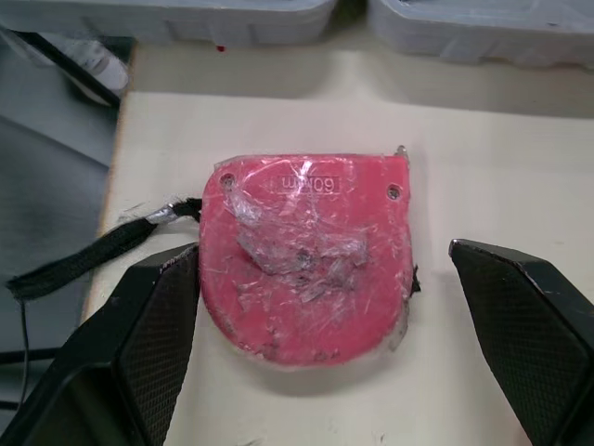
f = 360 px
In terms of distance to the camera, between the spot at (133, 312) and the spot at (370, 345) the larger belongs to the spot at (370, 345).
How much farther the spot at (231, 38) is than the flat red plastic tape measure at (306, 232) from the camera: 1.0 inches.
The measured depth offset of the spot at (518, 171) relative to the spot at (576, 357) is 2.2 inches.
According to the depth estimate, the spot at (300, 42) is 4.7 inches from the camera.
